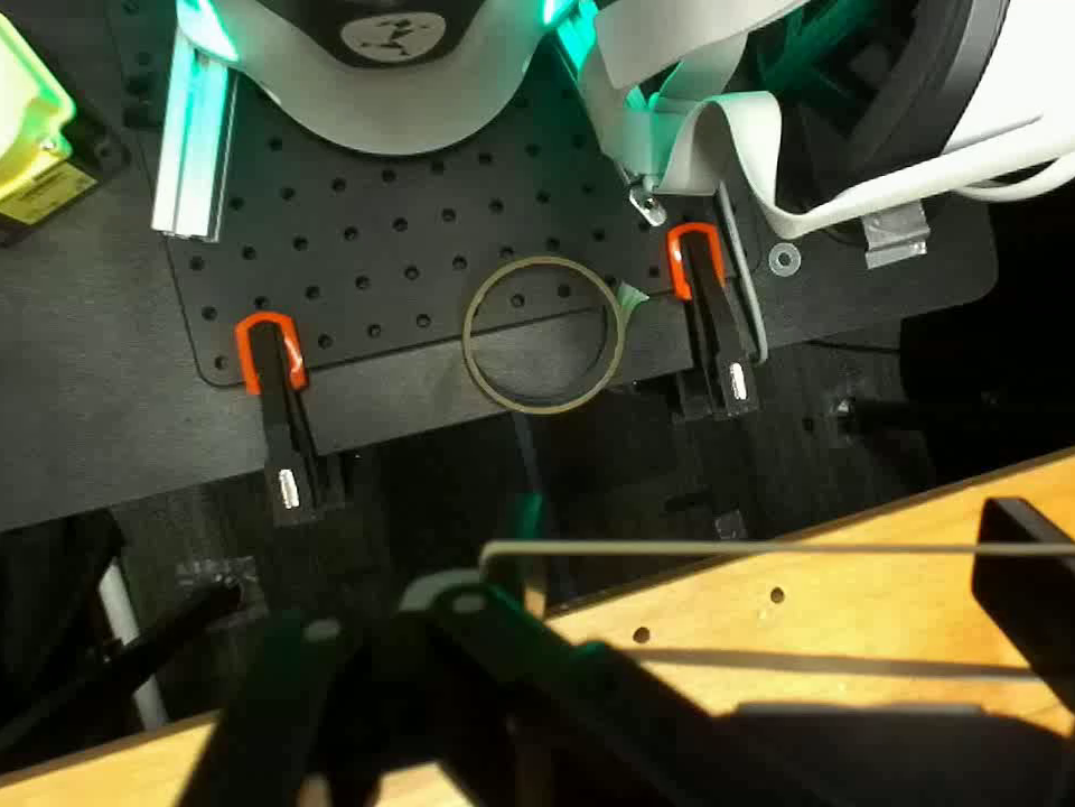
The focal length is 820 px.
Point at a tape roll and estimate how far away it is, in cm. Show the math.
Position in the image: (538, 405)
Edge pixels: (463, 335), (624, 335)
Span in the image = 624 - 463 = 161 px
Actual span ≈ 8.7 cm
Distance from the camera = focal length * actual span / span in the image = 820 * 8.7 / 161 = 44.3 cm
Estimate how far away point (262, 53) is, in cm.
37.2
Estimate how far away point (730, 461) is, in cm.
133.3
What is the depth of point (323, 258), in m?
0.424
